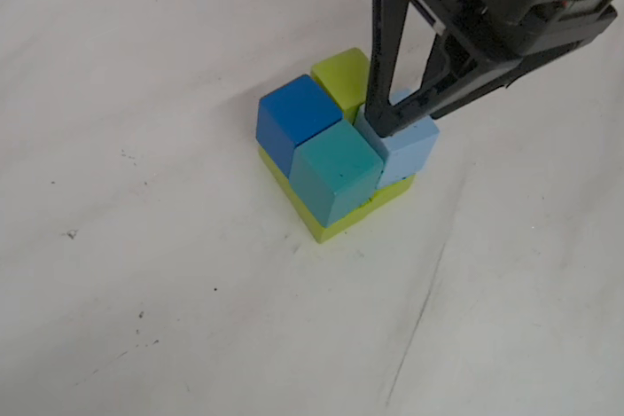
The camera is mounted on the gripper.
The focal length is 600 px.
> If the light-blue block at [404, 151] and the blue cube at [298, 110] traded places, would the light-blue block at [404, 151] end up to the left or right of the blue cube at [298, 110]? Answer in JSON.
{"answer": "left"}
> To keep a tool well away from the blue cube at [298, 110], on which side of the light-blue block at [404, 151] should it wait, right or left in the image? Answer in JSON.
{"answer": "right"}
